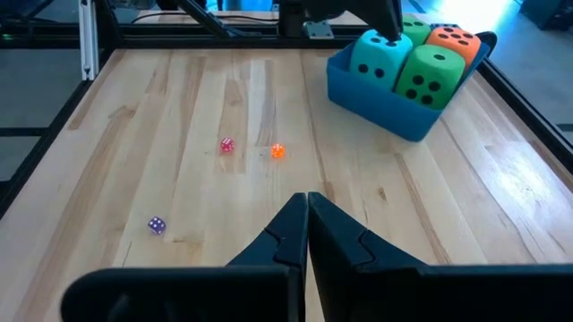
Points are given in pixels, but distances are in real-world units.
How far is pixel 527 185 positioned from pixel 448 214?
0.435ft

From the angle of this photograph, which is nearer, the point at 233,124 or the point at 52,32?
the point at 233,124

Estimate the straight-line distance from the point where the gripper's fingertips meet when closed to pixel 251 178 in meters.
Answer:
0.273

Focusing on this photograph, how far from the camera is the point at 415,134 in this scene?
0.418 m

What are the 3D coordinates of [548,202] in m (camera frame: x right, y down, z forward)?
(0.333, 0.055, 0.365)

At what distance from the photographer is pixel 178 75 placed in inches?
20.82

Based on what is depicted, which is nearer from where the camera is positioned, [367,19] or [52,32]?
[367,19]

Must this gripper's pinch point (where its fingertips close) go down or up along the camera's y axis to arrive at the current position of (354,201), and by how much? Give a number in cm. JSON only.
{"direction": "down", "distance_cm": 3.3}

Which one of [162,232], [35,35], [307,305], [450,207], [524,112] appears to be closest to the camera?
[307,305]

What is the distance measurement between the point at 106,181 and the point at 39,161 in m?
0.105

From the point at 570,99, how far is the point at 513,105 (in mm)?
2272

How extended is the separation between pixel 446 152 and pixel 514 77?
8.012 feet

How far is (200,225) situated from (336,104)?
29.1cm

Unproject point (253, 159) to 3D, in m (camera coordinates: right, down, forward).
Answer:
(-0.043, 0.000, 0.398)

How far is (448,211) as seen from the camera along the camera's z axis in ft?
1.157

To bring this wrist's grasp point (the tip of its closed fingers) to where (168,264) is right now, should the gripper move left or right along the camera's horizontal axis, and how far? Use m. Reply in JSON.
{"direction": "left", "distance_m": 0.130}

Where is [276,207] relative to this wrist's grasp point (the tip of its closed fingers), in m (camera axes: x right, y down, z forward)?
(-0.021, 0.039, 0.239)

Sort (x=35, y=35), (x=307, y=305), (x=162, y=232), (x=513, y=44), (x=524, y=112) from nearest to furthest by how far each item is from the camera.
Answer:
1. (x=307, y=305)
2. (x=162, y=232)
3. (x=524, y=112)
4. (x=35, y=35)
5. (x=513, y=44)

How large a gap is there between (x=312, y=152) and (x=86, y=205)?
0.944 ft

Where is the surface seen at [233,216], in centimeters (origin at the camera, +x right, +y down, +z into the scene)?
(-6.0, 6.5, 33.9)

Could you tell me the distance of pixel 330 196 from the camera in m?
0.362

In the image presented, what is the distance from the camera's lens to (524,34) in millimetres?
2746

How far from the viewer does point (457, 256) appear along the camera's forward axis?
0.314 meters

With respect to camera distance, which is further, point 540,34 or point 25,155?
point 540,34

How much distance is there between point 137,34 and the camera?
60.0 centimetres

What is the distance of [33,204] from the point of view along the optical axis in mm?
338

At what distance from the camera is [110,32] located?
55.8 cm
